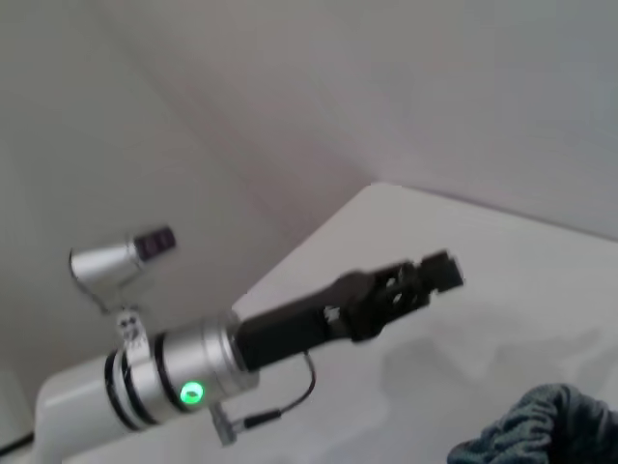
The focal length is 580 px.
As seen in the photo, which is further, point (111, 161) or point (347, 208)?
point (111, 161)

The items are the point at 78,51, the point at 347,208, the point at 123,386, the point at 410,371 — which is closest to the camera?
the point at 123,386

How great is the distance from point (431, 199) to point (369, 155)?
10.2 cm

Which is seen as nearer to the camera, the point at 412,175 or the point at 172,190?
the point at 412,175

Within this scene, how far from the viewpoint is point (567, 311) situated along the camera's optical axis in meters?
0.476

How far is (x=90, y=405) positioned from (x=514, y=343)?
1.062ft

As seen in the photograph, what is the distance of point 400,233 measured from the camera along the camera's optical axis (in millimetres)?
695

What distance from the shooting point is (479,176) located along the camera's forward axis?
23.25 inches

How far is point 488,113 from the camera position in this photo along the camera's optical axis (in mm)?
501

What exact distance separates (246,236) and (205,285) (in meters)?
0.157

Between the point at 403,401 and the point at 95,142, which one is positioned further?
the point at 95,142

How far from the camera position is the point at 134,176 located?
1262 millimetres

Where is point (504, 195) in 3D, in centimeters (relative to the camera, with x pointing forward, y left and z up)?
(58.4, -18.8, 3.7)

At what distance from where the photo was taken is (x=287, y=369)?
62.2 centimetres

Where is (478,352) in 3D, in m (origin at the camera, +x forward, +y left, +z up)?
(0.495, -0.137, -0.100)

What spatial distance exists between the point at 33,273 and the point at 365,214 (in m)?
0.785

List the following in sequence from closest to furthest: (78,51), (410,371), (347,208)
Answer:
(410,371), (347,208), (78,51)

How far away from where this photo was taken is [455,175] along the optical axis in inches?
24.70

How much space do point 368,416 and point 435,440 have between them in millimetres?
72

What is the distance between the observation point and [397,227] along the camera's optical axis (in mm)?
710

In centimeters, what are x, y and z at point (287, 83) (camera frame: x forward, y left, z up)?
(77.6, 3.8, 19.8)

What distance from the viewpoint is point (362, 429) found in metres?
0.503

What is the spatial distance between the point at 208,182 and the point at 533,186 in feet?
3.074
